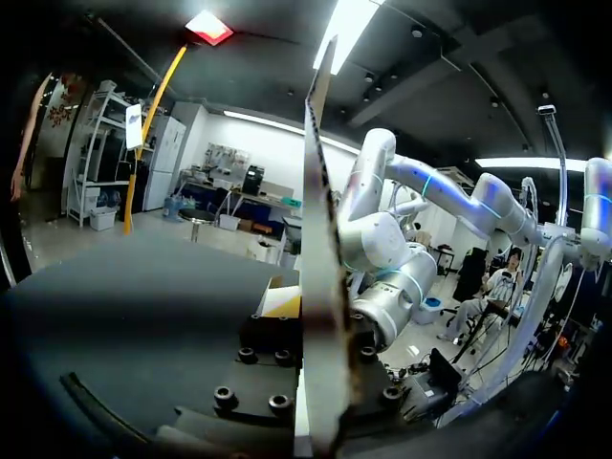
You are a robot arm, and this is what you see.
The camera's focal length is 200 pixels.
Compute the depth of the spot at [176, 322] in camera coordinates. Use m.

Looks like 0.262 meters.

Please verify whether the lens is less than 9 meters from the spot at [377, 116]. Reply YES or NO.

YES.

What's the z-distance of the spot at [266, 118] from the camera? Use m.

About 4.265 meters from the camera.

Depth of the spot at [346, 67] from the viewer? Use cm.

252.6 centimeters, roughly.

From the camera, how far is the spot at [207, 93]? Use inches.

Maybe 152.5 inches.

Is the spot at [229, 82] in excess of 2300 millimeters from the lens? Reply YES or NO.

YES.

